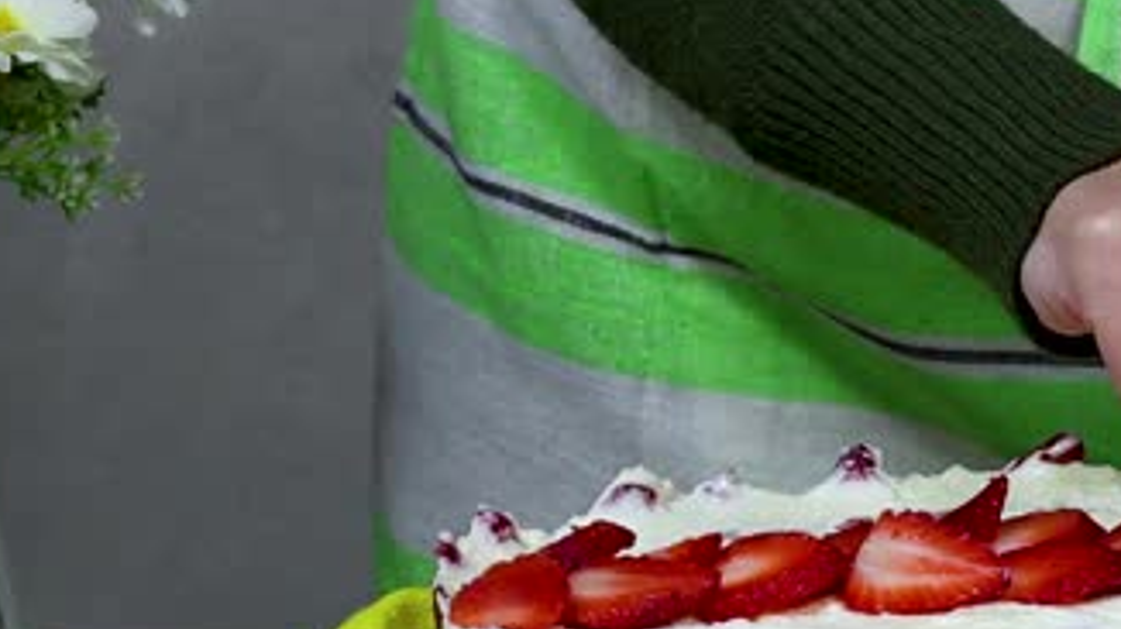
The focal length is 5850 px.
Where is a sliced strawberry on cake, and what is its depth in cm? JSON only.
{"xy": [923, 568], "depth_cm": 131.6}
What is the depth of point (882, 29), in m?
1.450
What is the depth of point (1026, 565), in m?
1.323
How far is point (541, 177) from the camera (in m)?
1.718
